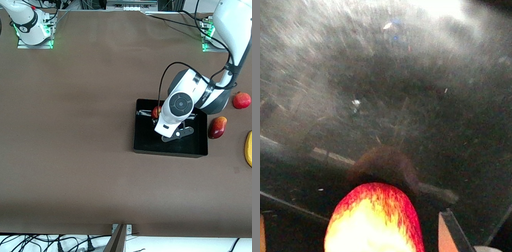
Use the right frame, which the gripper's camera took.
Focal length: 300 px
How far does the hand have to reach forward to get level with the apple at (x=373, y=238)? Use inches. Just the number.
1.0
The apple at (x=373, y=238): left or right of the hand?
right
